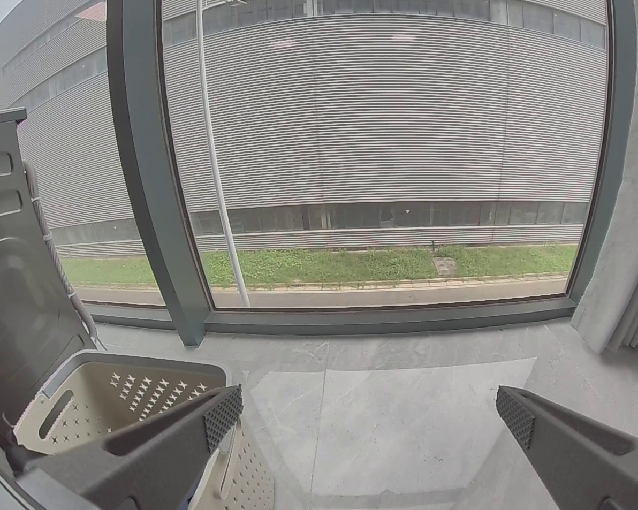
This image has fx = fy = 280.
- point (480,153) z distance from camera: 70.2 centimetres.
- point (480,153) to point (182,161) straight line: 91.7 centimetres.
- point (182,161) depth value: 82.7 centimetres.
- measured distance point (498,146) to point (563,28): 45.4 centimetres.
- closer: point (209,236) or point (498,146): Point (498,146).
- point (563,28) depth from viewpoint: 47.6 centimetres.
